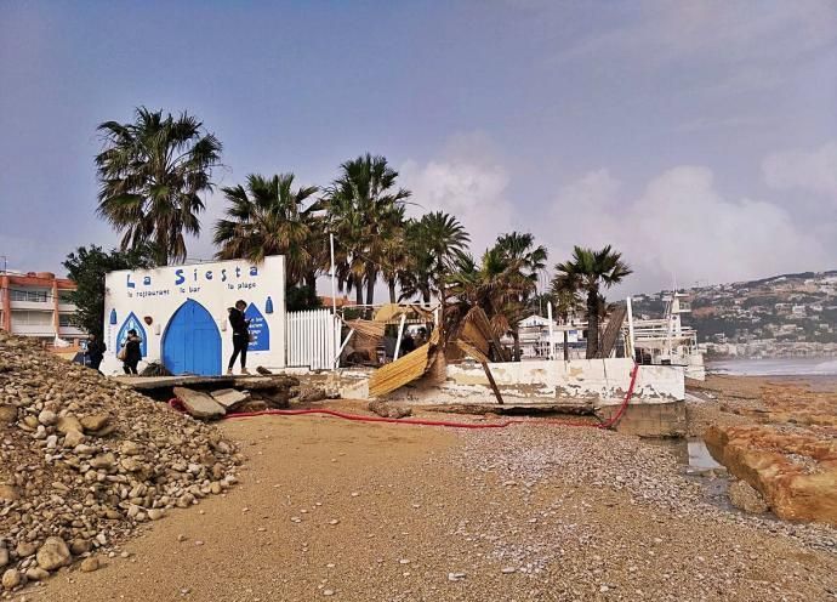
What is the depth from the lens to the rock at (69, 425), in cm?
594.3
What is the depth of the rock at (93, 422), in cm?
616.8
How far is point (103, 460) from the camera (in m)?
5.609
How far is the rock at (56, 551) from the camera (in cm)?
432.4
